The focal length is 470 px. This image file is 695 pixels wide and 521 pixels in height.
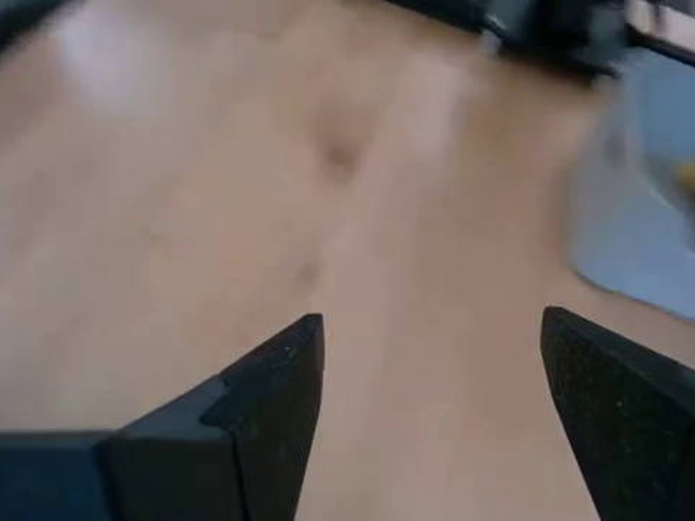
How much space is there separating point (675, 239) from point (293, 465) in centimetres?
24.0

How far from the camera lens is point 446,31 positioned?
16.33 inches

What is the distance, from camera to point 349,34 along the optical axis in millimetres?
388

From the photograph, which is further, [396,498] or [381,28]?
[381,28]

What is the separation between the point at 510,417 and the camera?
23.5 cm

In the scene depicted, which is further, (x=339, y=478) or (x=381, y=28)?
(x=381, y=28)

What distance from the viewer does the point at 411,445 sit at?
221 millimetres

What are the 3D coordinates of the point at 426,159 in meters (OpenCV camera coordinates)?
(0.055, -0.069, 0.324)

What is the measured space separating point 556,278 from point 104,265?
256 mm

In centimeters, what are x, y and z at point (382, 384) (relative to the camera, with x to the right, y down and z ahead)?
(1.8, 6.1, 23.5)

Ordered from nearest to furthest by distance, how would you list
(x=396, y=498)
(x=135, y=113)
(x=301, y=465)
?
(x=301, y=465)
(x=396, y=498)
(x=135, y=113)

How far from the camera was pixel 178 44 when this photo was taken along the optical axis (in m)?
0.35

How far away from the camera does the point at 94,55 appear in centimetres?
32.7

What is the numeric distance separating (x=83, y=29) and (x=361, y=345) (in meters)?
0.29

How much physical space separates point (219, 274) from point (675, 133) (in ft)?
1.16

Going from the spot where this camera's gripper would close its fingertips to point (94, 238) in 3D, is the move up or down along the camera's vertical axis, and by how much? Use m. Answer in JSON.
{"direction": "up", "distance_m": 0.030}

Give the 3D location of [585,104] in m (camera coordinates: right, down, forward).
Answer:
(0.205, -0.134, 0.391)

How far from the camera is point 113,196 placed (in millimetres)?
270

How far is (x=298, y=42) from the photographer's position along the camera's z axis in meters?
0.37

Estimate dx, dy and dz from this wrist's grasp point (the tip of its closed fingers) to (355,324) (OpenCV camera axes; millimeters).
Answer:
(-14, 15, 142)

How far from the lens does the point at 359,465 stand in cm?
21.3

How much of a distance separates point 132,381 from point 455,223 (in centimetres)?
19.9

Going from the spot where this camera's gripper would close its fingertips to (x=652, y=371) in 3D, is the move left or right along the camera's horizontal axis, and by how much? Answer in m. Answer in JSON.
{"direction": "right", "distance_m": 0.029}

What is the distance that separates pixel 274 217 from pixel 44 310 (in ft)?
0.40

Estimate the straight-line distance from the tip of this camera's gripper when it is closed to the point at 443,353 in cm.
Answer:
14.7

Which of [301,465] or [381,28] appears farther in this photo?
[381,28]

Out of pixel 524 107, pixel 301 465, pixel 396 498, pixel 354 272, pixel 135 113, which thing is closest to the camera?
pixel 301 465
